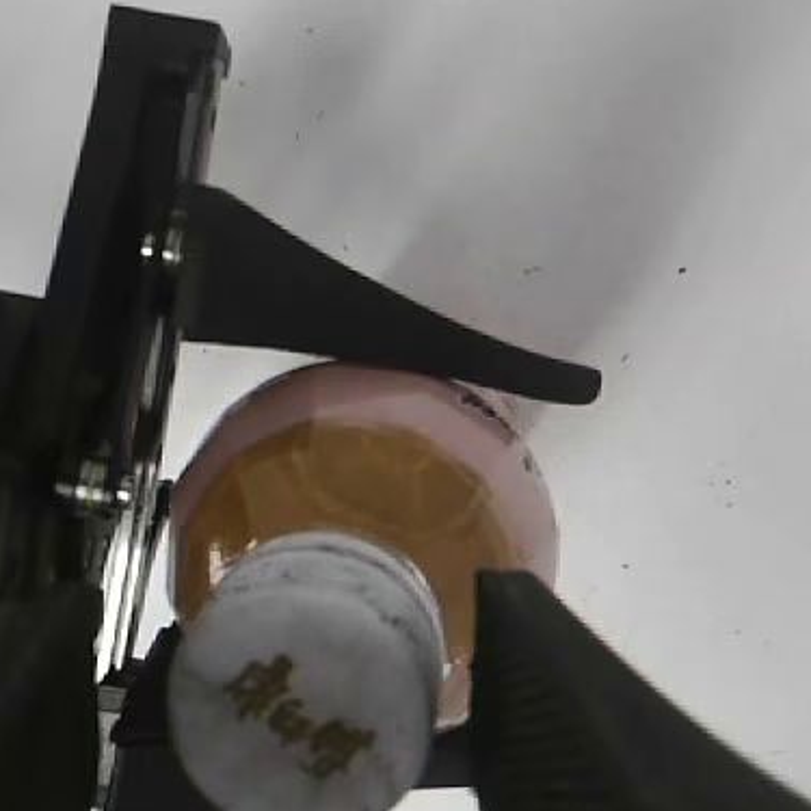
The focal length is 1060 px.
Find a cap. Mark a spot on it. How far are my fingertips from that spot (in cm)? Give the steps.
Where the fingertips would meet: pixel (287, 655), depth ≈ 12.1 cm
Cap: pixel (303, 693), depth ≈ 10.6 cm
Forward = object depth − fingertip depth = 10.6 − 12.1 = -1.5 cm
Right of the fingertips ≈ 0.2 cm
Down from the fingertips ≈ 0.1 cm
Straight-line distance = √(forward² + right² + down²) = √((-1.5)² + 0.2² + 0.1²) = 1.5 cm
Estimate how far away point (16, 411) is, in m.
0.148
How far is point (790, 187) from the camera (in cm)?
30.0
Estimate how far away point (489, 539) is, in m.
0.146
